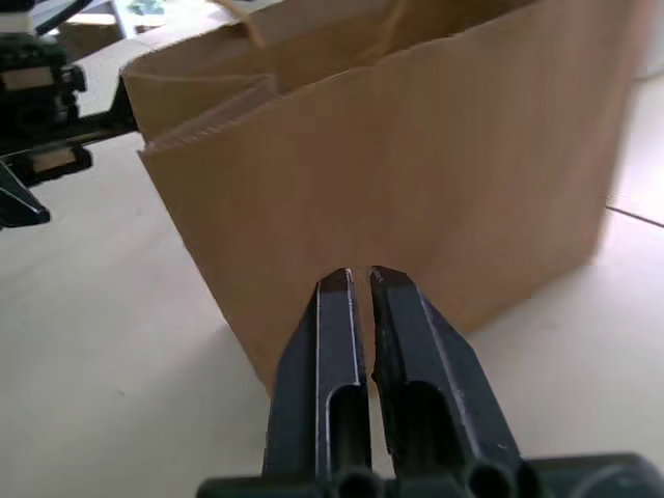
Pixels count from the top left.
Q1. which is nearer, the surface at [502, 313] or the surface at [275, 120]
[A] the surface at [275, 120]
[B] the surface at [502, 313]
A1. A

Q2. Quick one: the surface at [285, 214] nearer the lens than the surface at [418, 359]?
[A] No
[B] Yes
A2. A

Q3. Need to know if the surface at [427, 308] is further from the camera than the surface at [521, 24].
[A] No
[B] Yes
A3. A

